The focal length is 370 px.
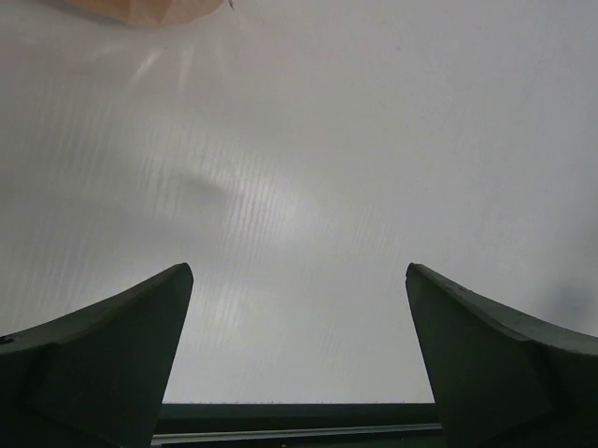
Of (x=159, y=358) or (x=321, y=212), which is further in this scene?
(x=321, y=212)

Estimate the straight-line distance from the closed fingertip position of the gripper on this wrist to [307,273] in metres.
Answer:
0.143

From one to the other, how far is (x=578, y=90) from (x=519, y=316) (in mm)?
420

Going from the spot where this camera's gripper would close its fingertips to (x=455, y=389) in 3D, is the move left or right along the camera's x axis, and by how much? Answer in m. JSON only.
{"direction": "right", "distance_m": 0.047}

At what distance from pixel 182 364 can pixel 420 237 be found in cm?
22.6

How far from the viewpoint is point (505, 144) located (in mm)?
351

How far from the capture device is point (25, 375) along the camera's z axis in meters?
0.063

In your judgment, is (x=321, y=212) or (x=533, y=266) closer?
(x=321, y=212)

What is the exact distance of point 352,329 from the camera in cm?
32.3

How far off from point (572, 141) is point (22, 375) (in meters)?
0.499

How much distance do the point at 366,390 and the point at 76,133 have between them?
31.6cm

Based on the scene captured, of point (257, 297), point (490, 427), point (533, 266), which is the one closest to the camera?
point (490, 427)

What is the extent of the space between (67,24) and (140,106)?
2.05 inches

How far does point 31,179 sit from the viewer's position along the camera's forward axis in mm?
203

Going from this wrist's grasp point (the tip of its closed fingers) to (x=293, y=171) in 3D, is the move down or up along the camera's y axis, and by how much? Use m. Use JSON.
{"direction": "up", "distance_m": 0.062}

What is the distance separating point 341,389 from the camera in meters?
0.333

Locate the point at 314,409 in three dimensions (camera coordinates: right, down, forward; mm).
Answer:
(17, 158, 326)

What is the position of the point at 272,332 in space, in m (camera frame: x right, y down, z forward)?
(-0.018, 0.079, 0.289)

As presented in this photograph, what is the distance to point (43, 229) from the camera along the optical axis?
0.210 metres

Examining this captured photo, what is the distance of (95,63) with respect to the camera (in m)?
0.204

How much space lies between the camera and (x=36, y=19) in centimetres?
18.9

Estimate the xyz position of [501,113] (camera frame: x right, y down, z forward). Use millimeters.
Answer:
(195, -113, 340)

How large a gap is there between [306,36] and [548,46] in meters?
0.266

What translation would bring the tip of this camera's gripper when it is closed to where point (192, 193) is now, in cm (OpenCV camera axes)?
(-6.5, -4.3, 9.1)

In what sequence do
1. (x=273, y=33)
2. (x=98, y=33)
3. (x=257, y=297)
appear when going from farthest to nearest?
1. (x=257, y=297)
2. (x=273, y=33)
3. (x=98, y=33)

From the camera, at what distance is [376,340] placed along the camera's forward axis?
0.338 meters

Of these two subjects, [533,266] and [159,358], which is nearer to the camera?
[159,358]
